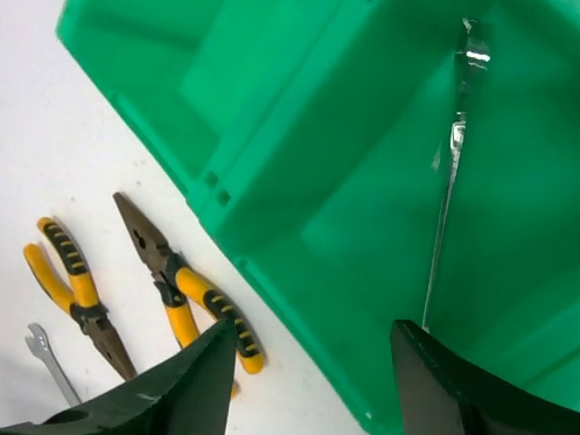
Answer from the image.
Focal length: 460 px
If the camera panned left, would the wrench at x=39, y=344's distance from the centre of the view grow? No.
To push the pliers at x=77, y=301 toward the gripper, which side of it should your hand go on, right or left, as seen from the camera? Left.
Going by the picture, should the wrench at x=39, y=344 be shifted right or left to make it more off-centre? Left.
